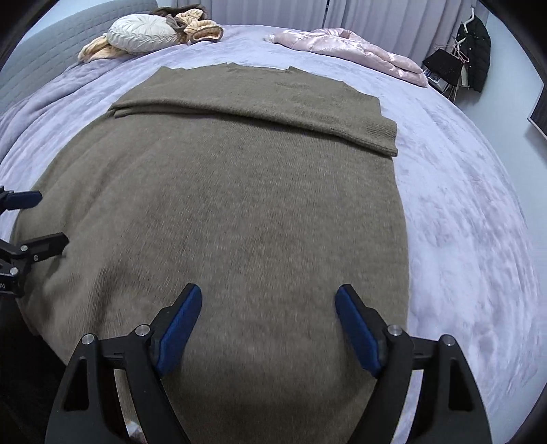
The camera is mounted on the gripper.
2.9 inches — is the spot at pixel (363, 287) closer than that to the camera?
A) No B) Yes
Answer:
A)
What's the range from the camera to the spot at pixel (245, 397)?
A) 3 inches B) 2 inches
Answer:
A)
Compute the depth of the spot at pixel (213, 298) in camera coordinates.
A) 2 inches B) 1 inch C) 8 inches D) 4 inches
Answer:
D)
Estimate the distance between the camera and the spot at pixel (294, 368).
A) 12 inches B) 23 inches C) 4 inches D) 7 inches
Answer:
C)
Find the real distance, not the image one, between the spot at pixel (245, 397) and the spot at pixel (363, 287).
A) 4 inches B) 5 inches
Answer:
A)
